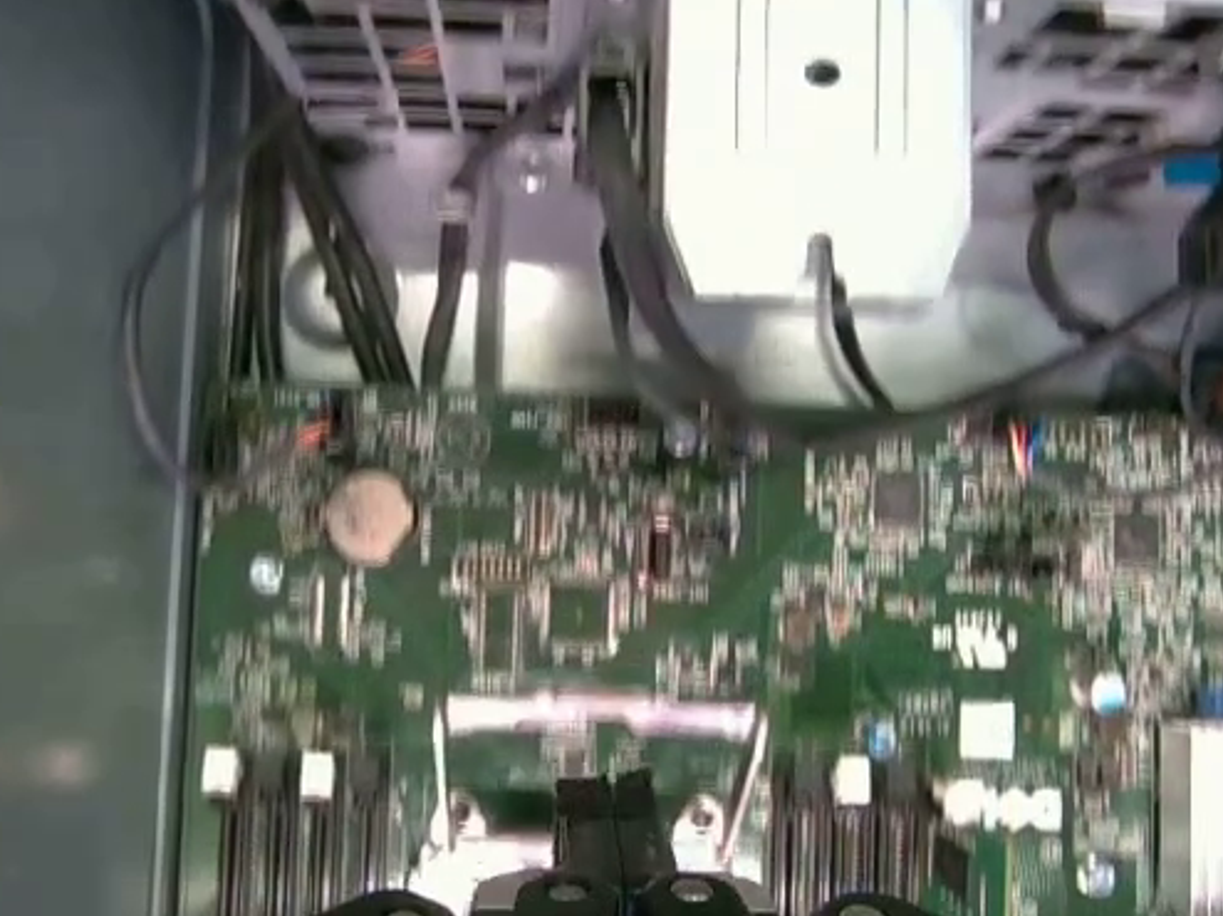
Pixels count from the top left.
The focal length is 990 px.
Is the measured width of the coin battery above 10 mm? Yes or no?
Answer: yes
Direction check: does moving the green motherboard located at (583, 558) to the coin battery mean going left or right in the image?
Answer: left
